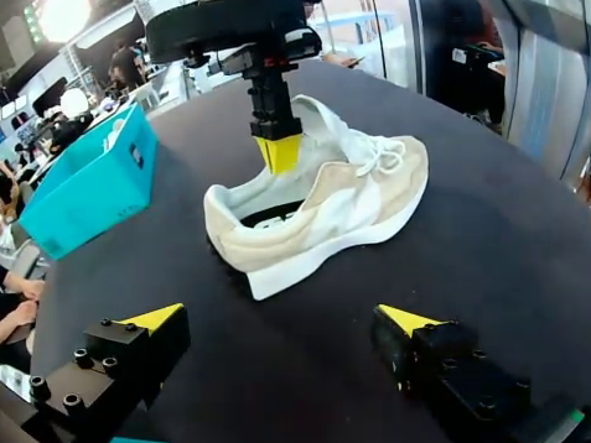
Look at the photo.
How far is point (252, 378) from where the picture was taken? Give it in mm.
216 millimetres
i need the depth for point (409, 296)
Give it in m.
0.24 metres
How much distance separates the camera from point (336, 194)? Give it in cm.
23 centimetres
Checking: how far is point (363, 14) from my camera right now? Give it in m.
1.83 metres
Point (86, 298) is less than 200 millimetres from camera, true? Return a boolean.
false
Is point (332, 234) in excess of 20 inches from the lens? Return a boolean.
false
